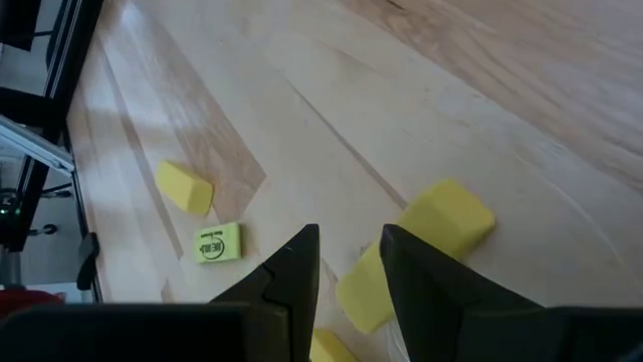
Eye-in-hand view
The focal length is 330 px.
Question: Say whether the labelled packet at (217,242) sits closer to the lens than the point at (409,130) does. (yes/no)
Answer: no

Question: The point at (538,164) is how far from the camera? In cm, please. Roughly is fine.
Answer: 9

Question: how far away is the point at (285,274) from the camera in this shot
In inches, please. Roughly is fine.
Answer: 3

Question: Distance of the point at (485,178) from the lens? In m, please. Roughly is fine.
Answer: 0.10

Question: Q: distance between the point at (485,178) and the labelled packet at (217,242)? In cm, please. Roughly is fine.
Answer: 14

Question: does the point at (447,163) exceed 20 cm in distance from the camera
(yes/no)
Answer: no

